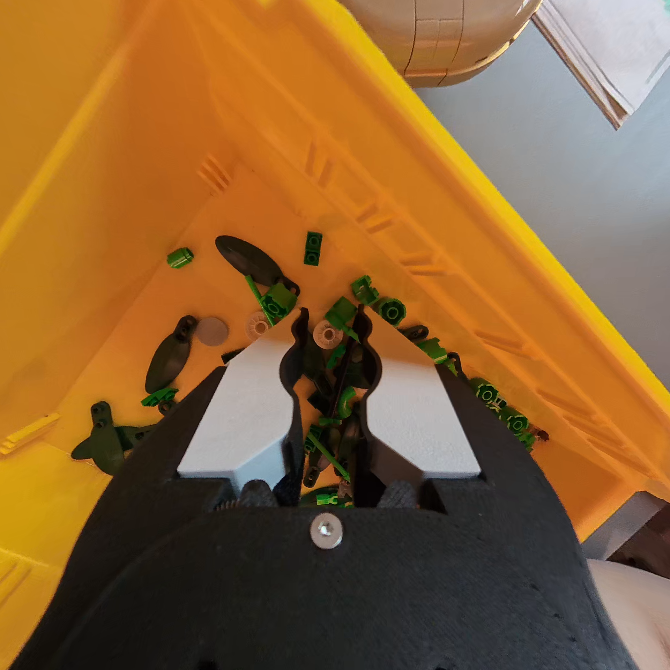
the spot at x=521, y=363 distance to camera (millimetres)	118
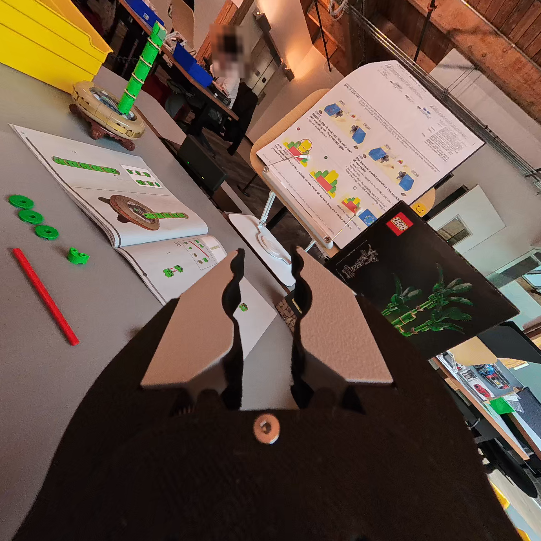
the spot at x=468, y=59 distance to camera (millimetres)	3368
